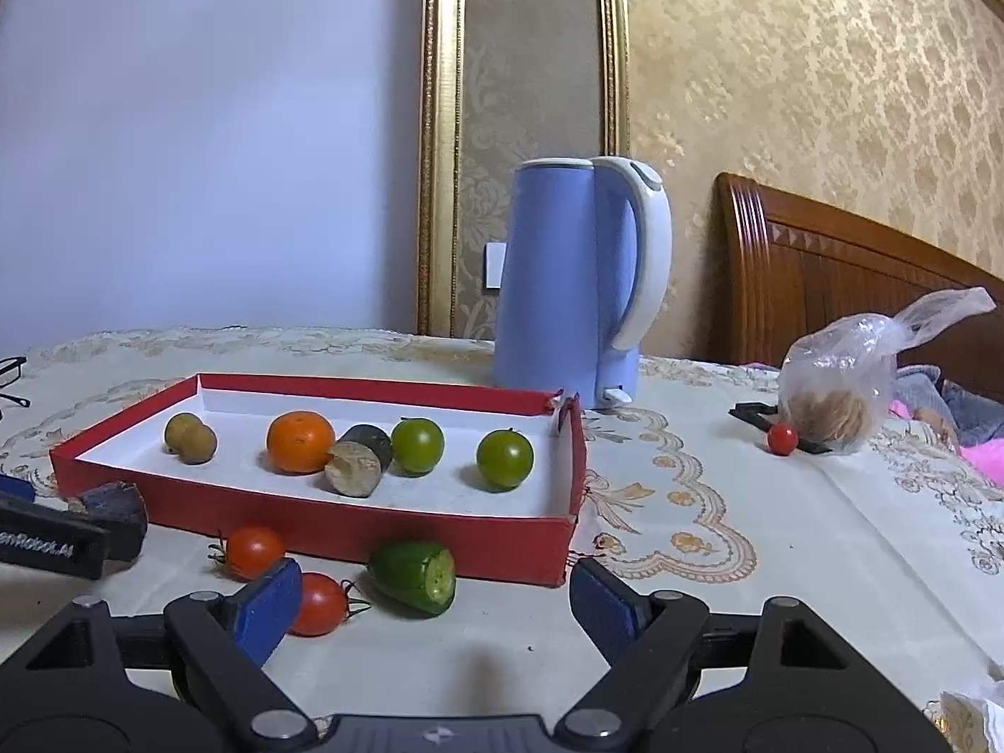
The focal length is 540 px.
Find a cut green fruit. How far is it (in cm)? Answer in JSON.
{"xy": [413, 574], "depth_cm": 20.6}
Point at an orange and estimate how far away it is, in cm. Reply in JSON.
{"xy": [298, 444], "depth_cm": 32.4}
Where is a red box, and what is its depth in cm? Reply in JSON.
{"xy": [516, 535], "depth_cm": 22.4}
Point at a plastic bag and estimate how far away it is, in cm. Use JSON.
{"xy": [837, 373], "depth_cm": 34.3}
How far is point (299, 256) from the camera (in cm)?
106.3
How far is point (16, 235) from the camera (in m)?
0.999
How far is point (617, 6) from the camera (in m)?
0.781
